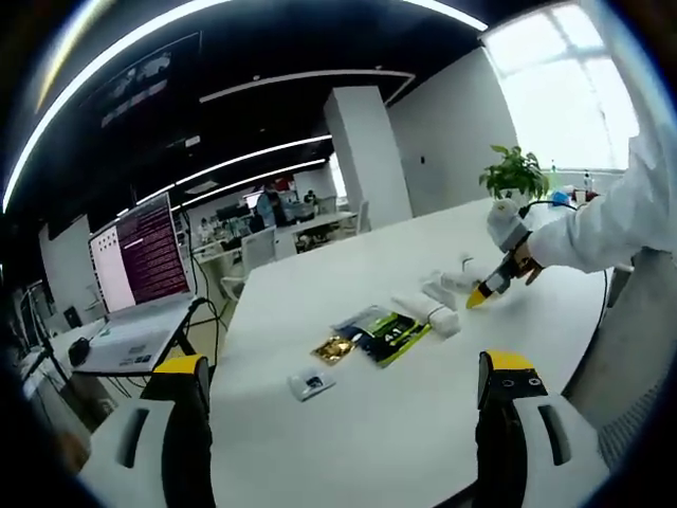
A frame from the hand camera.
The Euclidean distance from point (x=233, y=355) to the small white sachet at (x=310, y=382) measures 0.2 m.
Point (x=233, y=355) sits 0.4 m from the camera.
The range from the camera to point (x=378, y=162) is 3.1 m.
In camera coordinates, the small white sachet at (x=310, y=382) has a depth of 0.3 m.
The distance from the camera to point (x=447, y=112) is 2.6 m.
